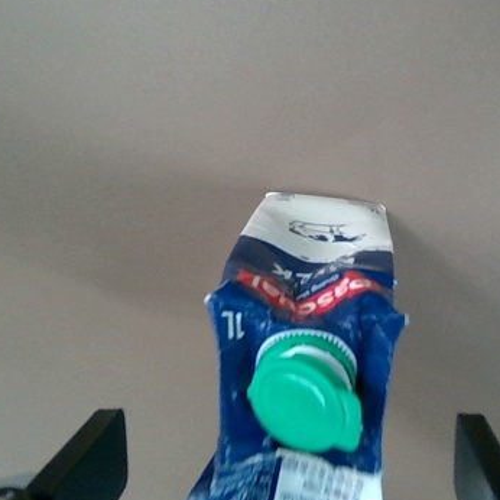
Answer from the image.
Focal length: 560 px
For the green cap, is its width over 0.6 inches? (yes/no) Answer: yes
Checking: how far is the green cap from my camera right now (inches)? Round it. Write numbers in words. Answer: seven inches
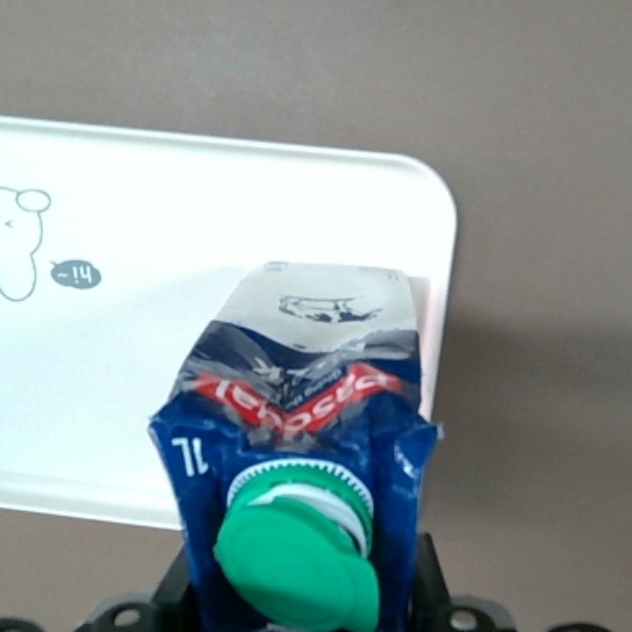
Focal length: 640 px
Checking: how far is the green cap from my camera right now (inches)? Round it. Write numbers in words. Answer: five inches
